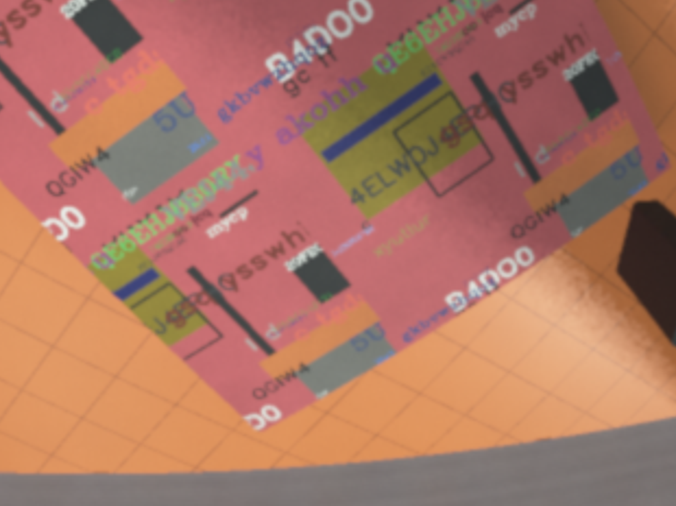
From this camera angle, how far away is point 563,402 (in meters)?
0.27

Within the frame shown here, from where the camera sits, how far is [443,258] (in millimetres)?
209

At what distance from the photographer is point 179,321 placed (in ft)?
0.67

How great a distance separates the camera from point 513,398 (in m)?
0.26

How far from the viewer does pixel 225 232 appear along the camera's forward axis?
193 mm

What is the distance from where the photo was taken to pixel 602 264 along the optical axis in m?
0.24

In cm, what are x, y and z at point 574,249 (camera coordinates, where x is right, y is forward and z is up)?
(7.0, 23.1, 0.0)

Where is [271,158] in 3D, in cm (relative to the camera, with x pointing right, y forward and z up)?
(-1.5, 18.4, 2.2)

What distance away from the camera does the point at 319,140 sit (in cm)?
18.4

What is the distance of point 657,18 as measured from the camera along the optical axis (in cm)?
19.6

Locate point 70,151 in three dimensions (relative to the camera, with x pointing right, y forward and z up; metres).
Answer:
(-0.061, 0.175, 0.023)

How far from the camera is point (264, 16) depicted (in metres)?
0.17
